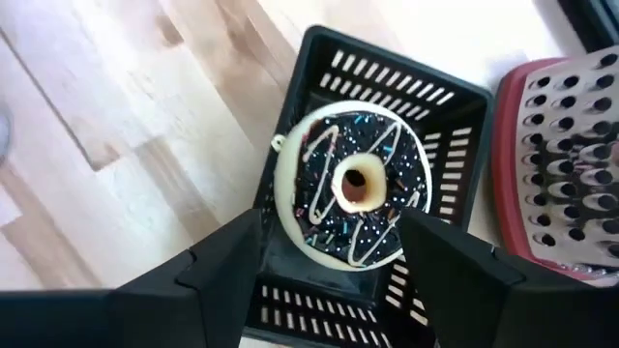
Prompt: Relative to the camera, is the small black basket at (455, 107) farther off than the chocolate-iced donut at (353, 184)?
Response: Yes.

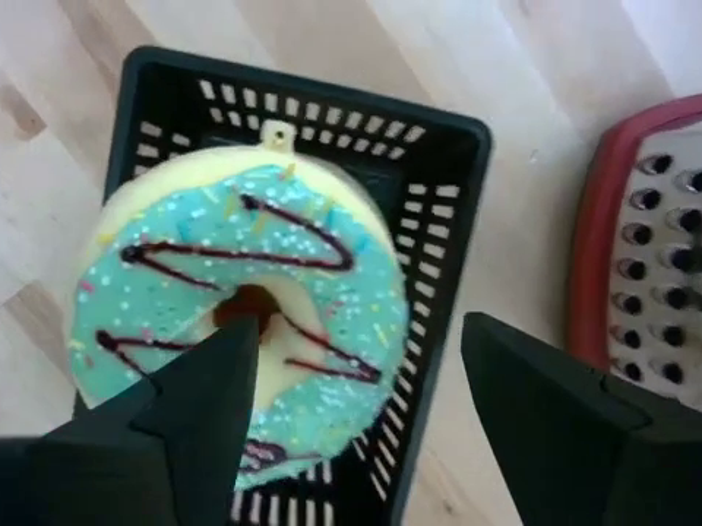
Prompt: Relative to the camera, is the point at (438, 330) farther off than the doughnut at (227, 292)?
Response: Yes.

